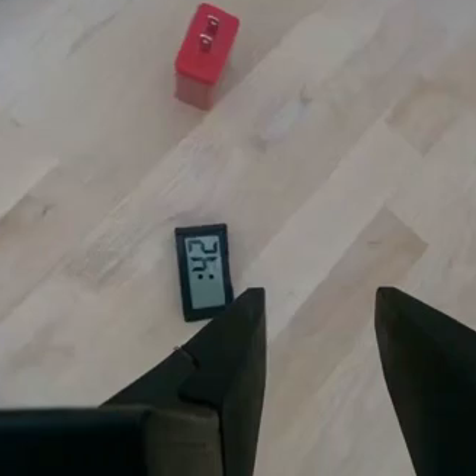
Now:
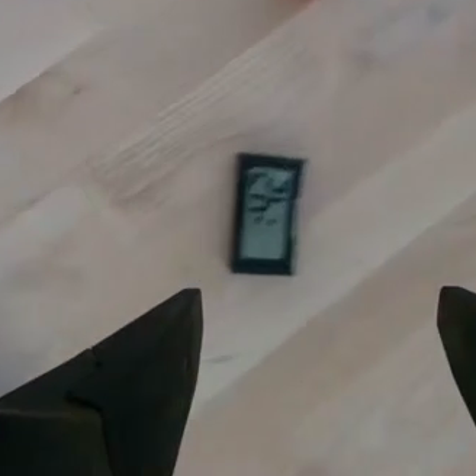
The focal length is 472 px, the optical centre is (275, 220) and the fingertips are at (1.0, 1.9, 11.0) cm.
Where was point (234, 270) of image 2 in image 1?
[189, 319]
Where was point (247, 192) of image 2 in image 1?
[188, 257]
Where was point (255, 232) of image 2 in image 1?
[200, 287]
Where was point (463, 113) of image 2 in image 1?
[344, 165]
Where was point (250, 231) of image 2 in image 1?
[196, 287]
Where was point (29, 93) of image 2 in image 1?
[10, 219]
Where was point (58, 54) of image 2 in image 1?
[28, 184]
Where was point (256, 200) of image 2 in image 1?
[196, 262]
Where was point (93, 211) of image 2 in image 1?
[71, 295]
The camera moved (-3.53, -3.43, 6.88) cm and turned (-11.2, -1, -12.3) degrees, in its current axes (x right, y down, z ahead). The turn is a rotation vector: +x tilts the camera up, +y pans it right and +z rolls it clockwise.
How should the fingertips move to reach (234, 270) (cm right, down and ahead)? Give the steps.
Match in image 1: (189, 319)
Lens distortion: small
Corrected for the turn = (189, 319) rotated by (11.2, 1, 12.3) degrees = (190, 207)
Shift in y = 207 - 270 = -63 px
Pixels from centre = 207 - 220 = -13 px
Depth = (focal length * move down - pixels from centre * move ahead) / shift = (472 * (-3.43) - (-13) * 6.88) / (-63) = (-1618.96 - (-89.44)) / (-63) = -1529.52 / (-63) = 24.3 cm
Right of the camera = (x - centre x) * depth / focal length = (234 - 275) * 24.3 / 472 = -2.1 cm
Down from the camera = (y - centre y) * depth / focal length = (270 - 220) * 24.3 / 472 = 2.6 cm
From the fingertips = (right, down, depth) - fingertips = (-2.1, 2.6, 24.3) - (1.0, 1.9, 11.0) = (-3.1, 0.7, 13.3) cm
Between the fingers? no
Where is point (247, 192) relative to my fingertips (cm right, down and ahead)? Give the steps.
Match in image 1: (188, 257)
Lens distortion: small
Corrected for the turn = (188, 257) rotated by (11.2, 1, 12.3) degrees = (200, 146)
Shift in x = 200 - 247 = -47 px
Pixels from centre = 200 - 275 = -75 px
Depth = (focal length * move right - pixels from centre * move ahead) / shift = (472 * (-3.53) - (-75) * 6.88) / (-47) = (-1666.16 - (-516)) / (-47) = -1150.16 / (-47) = 24.5 cm
Right of the camera = (x - centre x) * depth / focal length = (247 - 275) * 24.5 / 472 = -1.5 cm
Down from the camera = (y - centre y) * depth / focal length = (192 - 220) * 24.5 / 472 = -1.5 cm
From the fingertips = (right, down, depth) - fingertips = (-1.5, -1.5, 24.5) - (1.0, 1.9, 11.0) = (-2.5, -3.4, 13.5) cm
Between the fingers? no
